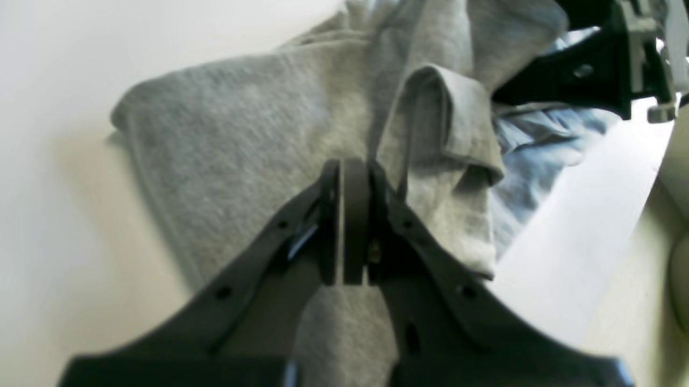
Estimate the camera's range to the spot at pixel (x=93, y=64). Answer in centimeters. 15.7 cm
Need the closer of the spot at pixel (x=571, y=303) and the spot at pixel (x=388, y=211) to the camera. the spot at pixel (x=388, y=211)
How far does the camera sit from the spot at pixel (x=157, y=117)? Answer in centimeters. 14.7 cm
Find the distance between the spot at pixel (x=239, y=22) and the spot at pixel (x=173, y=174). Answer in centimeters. 10.8 cm
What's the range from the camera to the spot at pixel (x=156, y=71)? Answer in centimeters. 16.5 cm
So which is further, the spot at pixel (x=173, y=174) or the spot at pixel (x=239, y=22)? the spot at pixel (x=239, y=22)
